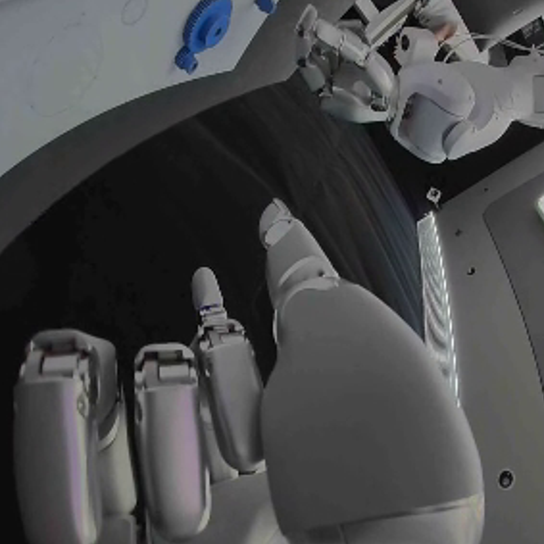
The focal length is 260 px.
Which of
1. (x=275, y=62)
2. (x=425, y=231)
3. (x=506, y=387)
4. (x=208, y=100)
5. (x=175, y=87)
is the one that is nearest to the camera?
(x=175, y=87)

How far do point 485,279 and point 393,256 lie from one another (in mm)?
829

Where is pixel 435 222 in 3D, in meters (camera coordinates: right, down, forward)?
(1.857, -0.512, 2.619)

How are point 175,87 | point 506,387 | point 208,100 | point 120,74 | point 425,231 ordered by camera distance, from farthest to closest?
point 425,231
point 506,387
point 208,100
point 175,87
point 120,74

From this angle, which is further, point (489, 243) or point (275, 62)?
point (489, 243)

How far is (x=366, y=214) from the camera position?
1688mm

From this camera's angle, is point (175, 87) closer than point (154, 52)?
No

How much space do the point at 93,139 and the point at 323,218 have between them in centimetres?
111.6

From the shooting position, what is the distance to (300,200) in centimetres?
114.5

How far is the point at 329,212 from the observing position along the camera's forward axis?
131.5cm

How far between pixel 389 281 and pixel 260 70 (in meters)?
1.432

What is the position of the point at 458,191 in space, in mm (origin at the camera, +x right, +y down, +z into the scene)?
(2133, -821, 2515)

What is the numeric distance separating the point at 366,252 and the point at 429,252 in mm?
1411

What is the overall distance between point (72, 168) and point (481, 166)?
3.388 m

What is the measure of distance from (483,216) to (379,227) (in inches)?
51.54

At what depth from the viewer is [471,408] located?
122.6 cm

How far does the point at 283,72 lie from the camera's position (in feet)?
2.185

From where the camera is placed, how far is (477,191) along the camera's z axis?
2299 millimetres

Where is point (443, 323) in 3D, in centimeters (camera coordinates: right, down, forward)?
(138.7, 29.7, 180.1)

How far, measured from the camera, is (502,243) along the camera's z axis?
1.689 metres

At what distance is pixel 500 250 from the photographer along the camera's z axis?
1671 mm

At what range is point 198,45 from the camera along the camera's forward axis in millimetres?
237

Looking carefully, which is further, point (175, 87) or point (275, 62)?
point (275, 62)
